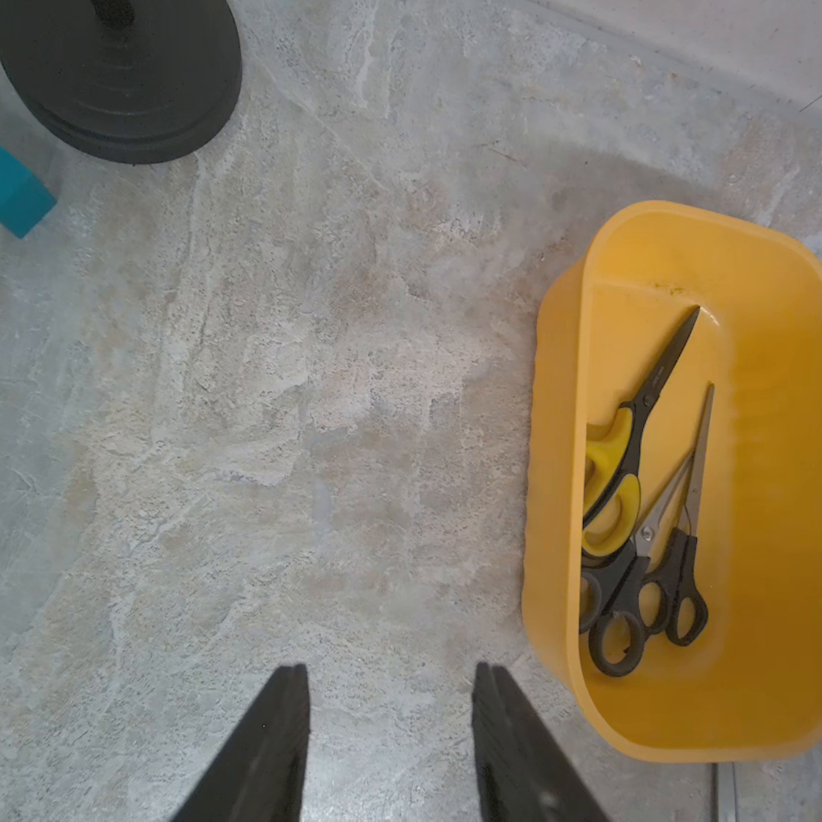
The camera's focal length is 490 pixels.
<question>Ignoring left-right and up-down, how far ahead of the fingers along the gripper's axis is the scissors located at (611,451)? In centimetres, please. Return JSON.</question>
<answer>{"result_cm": 17.1}</answer>
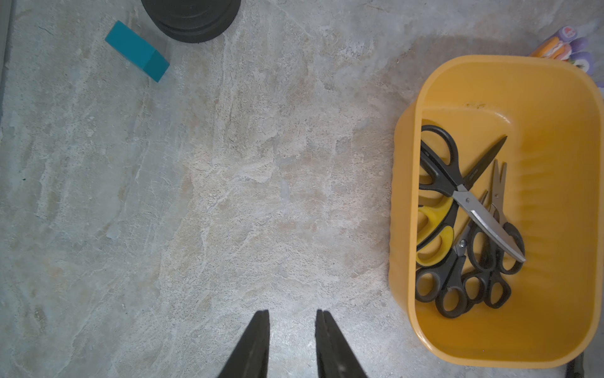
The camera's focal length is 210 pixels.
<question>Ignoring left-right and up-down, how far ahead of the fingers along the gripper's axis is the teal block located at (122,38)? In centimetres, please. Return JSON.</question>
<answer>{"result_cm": 19.7}</answer>
